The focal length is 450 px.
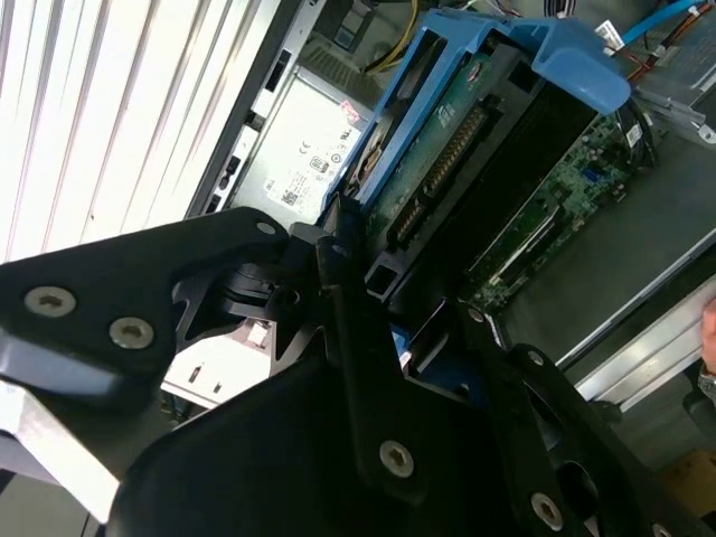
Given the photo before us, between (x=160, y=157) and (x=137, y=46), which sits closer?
(x=137, y=46)

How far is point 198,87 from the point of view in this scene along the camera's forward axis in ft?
1.454

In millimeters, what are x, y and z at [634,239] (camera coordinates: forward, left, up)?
(397, -252, 23)

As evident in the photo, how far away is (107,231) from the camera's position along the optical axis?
0.536 m

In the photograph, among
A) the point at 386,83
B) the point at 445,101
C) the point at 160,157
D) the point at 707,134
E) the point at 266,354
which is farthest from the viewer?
the point at 266,354

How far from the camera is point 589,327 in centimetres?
38.2

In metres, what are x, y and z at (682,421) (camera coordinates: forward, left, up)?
(1.822, -1.360, -0.650)

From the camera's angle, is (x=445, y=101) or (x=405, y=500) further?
(x=445, y=101)

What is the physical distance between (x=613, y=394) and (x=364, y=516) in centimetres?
70.9

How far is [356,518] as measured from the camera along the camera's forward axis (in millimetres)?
62

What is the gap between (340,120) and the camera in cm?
29.9

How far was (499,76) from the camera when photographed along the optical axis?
11.4cm

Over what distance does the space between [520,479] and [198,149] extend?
476mm

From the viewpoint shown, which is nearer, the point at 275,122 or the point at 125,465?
the point at 125,465

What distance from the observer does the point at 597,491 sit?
0.091 m

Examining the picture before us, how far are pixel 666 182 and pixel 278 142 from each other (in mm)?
352

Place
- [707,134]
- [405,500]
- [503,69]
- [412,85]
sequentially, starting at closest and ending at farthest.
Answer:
[405,500]
[503,69]
[412,85]
[707,134]

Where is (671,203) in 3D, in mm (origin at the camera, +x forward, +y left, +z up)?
(381, -274, 54)

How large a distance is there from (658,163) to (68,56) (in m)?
0.587

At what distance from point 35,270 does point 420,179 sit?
98 millimetres

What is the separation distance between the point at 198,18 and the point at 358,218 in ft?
1.182

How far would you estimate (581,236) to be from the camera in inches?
18.78

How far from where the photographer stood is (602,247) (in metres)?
0.436
